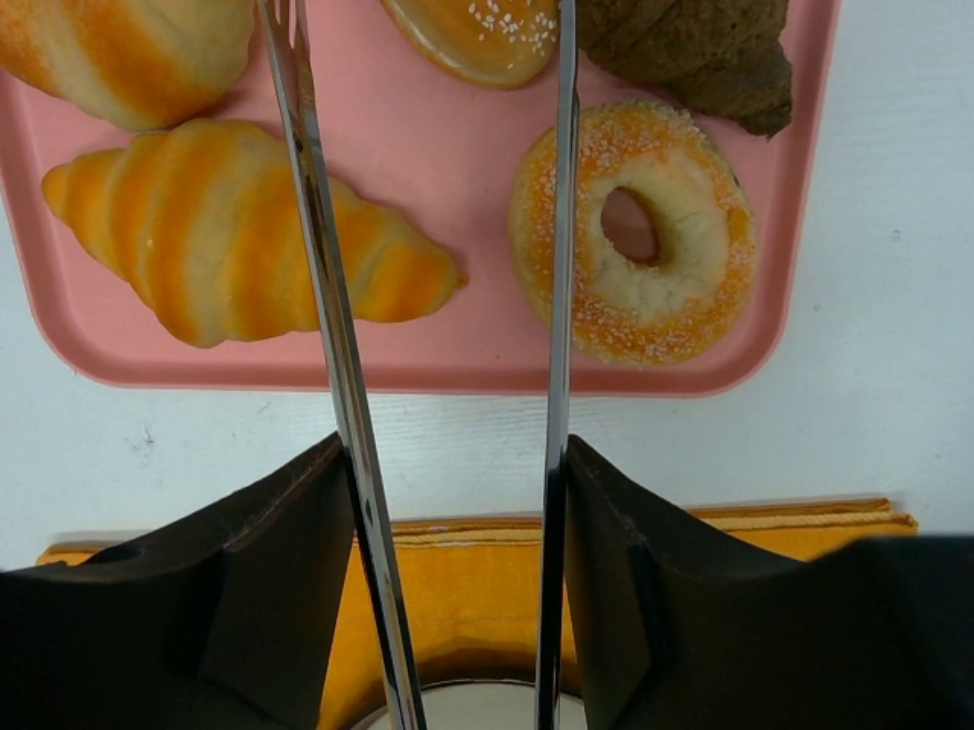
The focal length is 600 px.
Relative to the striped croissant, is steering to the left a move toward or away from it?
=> toward
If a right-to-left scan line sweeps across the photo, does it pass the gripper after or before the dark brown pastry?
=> after
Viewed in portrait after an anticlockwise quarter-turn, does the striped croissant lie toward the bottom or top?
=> bottom
